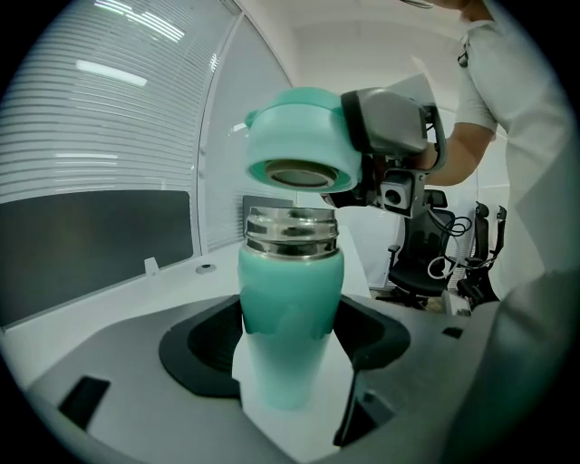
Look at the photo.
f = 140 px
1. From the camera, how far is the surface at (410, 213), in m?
0.111 m
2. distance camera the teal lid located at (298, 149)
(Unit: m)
0.044 m
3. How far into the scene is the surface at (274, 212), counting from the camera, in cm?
5.6 cm
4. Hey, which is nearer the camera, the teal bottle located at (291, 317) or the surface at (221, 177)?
The teal bottle located at (291, 317)
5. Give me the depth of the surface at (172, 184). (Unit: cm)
37.3 cm
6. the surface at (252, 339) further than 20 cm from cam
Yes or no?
No
